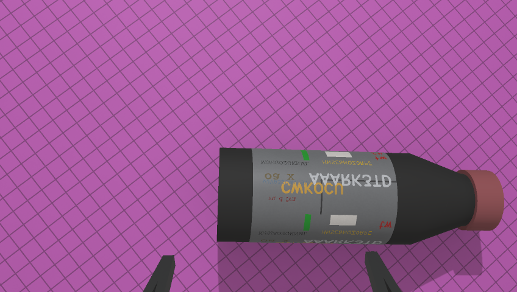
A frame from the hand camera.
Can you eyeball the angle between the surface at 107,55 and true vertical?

90 degrees

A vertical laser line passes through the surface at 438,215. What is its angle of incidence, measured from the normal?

30 degrees

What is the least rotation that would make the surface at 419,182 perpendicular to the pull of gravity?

17 degrees

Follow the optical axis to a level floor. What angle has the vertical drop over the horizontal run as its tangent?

81 degrees

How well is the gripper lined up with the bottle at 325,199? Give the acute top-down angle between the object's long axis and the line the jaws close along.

2 degrees

